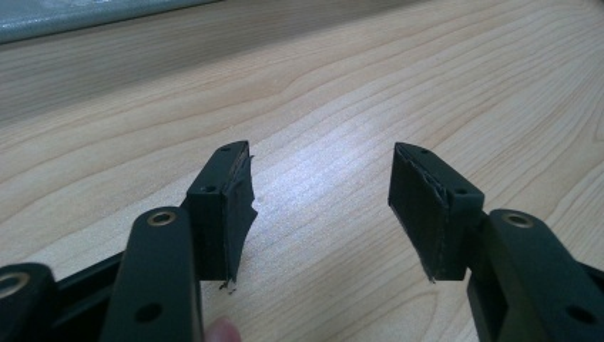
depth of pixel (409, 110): 18.1cm
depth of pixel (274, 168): 14.2cm
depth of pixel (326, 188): 14.4cm
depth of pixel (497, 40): 24.3cm
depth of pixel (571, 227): 16.8cm
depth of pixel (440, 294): 13.2cm
